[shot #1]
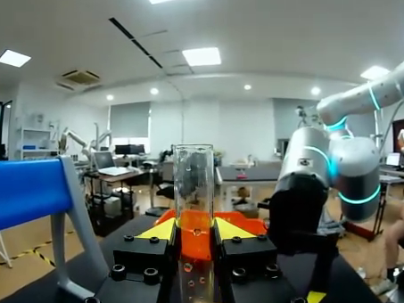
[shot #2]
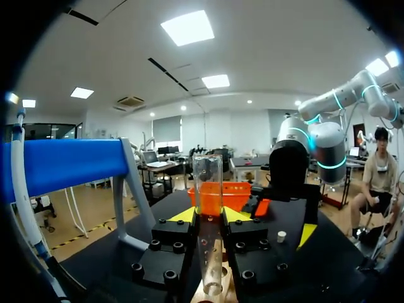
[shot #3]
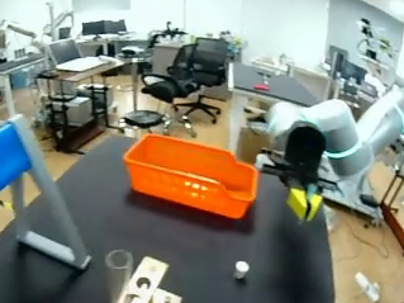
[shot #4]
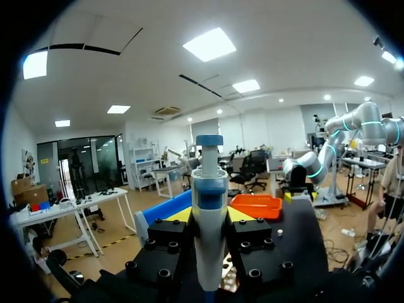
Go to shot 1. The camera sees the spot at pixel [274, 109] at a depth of 506 centimetres.
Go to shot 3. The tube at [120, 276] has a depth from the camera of 20 centimetres.
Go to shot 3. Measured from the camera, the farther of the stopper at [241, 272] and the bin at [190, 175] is the bin.
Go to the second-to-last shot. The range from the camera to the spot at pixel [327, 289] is 45 centimetres.
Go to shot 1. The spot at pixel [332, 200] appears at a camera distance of 314 centimetres.
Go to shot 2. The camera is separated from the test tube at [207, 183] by 9 centimetres.
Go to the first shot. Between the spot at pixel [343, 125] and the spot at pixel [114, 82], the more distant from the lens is the spot at pixel [114, 82].
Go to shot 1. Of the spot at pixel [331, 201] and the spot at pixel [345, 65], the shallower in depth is the spot at pixel [345, 65].
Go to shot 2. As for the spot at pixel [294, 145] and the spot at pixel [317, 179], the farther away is the spot at pixel [317, 179].
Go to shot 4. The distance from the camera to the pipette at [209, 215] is 8 centimetres.
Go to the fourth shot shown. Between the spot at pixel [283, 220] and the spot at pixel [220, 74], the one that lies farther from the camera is the spot at pixel [220, 74].
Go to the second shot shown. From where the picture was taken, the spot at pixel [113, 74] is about 181 centimetres away.
